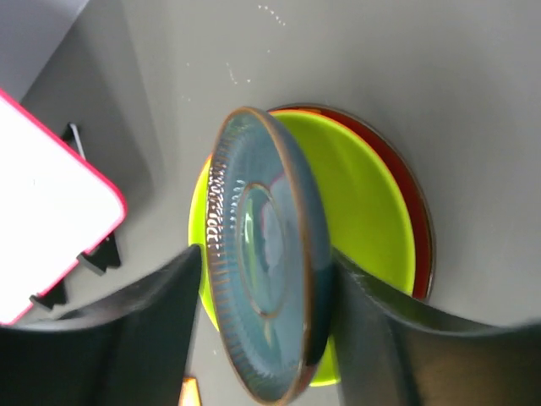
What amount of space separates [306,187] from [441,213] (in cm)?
9.1

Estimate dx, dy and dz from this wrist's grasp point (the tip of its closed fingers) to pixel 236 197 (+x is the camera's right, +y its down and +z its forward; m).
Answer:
(-0.015, -0.025, 0.034)

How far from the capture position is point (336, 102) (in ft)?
0.640

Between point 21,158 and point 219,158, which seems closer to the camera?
point 219,158

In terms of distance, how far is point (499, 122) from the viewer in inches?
5.88

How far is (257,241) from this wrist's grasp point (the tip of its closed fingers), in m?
0.022

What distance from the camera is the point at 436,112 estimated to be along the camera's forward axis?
16.4cm

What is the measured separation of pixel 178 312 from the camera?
10.6 cm

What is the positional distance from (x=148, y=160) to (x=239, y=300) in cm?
18.2

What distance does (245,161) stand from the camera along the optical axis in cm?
16.9

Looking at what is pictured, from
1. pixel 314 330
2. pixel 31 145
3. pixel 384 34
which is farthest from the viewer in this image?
pixel 31 145

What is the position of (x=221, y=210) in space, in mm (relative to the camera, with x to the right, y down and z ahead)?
(-29, 3, 192)

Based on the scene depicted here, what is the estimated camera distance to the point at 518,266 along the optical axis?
0.148m

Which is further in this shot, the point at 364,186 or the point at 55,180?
the point at 55,180

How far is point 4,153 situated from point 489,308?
338mm

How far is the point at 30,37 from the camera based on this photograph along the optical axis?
0.381 meters

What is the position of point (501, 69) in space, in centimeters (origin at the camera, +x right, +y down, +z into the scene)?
(10.5, -6.1, 14.8)

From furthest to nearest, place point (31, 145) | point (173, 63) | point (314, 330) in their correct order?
1. point (173, 63)
2. point (31, 145)
3. point (314, 330)

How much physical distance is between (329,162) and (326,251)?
3.23 inches

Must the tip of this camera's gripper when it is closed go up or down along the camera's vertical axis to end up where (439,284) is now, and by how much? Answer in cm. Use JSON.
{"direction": "down", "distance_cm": 2.0}

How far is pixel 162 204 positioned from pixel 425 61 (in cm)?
23.0

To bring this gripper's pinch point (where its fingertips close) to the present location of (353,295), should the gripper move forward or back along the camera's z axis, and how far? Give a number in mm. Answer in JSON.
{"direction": "back", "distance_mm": 52}

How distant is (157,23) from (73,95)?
0.167 metres

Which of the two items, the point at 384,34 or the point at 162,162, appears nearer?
the point at 384,34

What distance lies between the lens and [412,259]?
15.3cm

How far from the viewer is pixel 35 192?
27.5 cm

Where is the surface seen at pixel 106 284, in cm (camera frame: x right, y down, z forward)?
(-18.1, 8.7, 36.2)
